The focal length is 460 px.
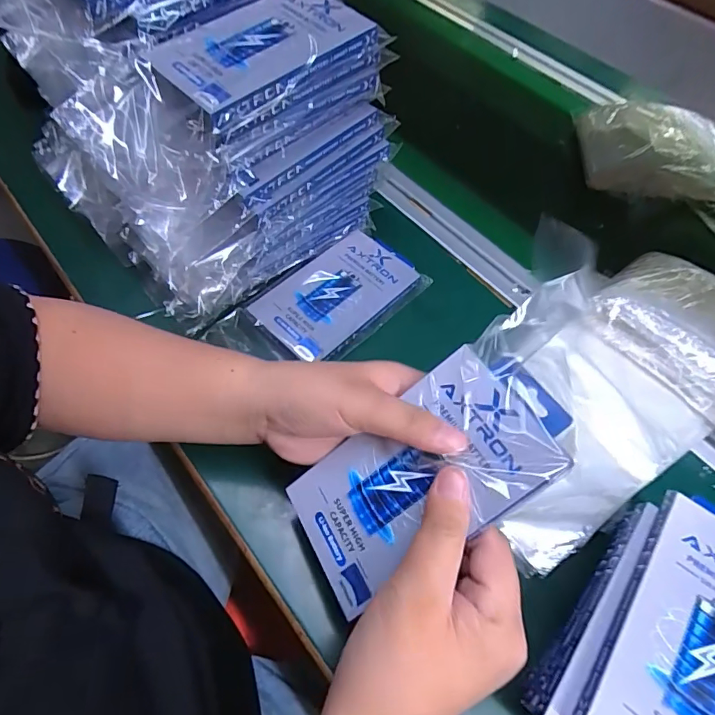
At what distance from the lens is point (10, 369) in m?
0.251

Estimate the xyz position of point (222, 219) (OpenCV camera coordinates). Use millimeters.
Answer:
(-88, -90, 294)

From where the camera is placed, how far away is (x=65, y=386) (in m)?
0.284

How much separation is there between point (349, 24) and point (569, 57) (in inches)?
21.66

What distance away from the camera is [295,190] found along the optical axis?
321 millimetres

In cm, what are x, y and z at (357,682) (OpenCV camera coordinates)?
(-0.1, 14.0, 20.4)

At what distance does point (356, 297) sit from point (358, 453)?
6.54 inches

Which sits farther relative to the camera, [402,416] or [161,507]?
[161,507]

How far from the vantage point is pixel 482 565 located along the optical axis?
219 mm

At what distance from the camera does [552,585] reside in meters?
0.303

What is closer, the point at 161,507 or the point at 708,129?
the point at 161,507

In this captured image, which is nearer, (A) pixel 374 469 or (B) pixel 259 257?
(A) pixel 374 469

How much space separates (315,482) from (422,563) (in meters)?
0.080

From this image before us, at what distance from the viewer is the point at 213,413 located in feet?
0.885

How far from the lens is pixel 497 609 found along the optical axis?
8.12 inches

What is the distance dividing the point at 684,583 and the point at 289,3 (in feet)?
1.388

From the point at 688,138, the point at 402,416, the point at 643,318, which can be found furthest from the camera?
the point at 688,138

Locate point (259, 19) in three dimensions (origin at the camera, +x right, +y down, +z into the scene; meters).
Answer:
(-0.065, -0.224, 0.299)

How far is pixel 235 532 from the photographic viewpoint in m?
0.306

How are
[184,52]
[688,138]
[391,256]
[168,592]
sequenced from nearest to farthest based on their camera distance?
[184,52] → [168,592] → [391,256] → [688,138]

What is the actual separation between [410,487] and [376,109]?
27.9 cm

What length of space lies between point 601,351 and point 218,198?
32.2 cm

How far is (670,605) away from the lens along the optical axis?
245 millimetres
